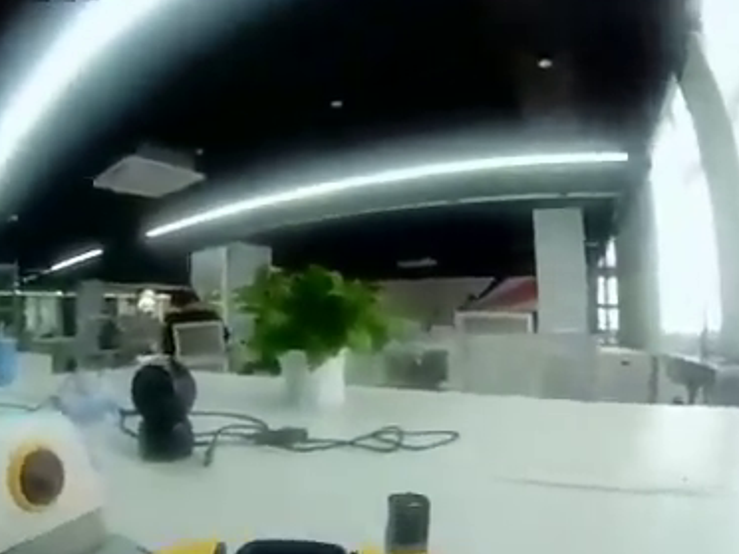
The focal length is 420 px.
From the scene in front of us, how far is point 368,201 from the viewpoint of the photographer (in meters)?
4.880

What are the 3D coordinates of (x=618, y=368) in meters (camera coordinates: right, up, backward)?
(1.648, -0.509, -2.363)

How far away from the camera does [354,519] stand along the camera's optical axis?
34.0cm

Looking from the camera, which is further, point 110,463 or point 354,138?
point 354,138

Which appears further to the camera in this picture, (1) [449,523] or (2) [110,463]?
(2) [110,463]

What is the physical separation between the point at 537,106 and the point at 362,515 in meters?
3.531

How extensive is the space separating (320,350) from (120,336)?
4.815m

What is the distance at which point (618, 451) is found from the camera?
506 mm

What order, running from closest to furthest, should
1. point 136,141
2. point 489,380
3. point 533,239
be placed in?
point 489,380 < point 136,141 < point 533,239

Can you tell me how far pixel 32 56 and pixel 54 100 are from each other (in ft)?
1.981

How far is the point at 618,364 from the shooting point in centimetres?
237.5

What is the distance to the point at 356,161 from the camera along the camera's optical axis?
4.170 metres

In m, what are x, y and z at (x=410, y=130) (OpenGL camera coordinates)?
(0.391, 1.319, -3.615)

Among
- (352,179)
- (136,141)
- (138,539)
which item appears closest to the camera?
(138,539)

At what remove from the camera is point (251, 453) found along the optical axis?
52.5 centimetres

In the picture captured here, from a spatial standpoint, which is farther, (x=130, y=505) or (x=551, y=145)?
(x=551, y=145)

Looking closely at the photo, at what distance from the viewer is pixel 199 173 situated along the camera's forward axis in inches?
153.87

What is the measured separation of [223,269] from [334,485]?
469.0 centimetres

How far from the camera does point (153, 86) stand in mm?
2654

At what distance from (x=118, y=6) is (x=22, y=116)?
1507 mm

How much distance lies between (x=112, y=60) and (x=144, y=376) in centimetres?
278.5

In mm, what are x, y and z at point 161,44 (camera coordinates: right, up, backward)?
(-1262, 1609, -2239)

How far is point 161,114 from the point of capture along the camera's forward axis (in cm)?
300.6
